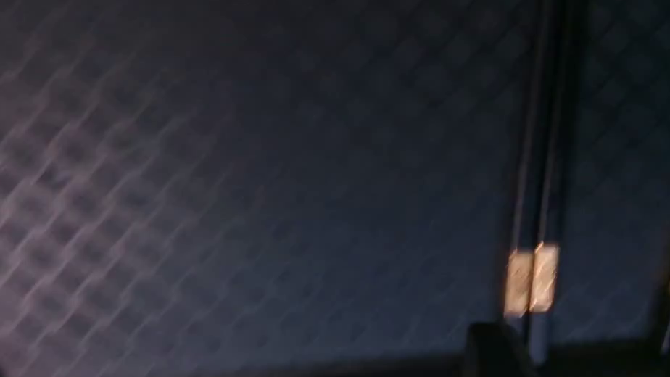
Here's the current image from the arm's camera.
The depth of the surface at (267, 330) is 21.2 cm.
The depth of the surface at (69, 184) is 19.9 cm.
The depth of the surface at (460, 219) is 20.4 cm.
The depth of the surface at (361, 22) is 19.1 cm.
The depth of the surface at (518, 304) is 21.2 cm.
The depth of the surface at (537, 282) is 21.0 cm.
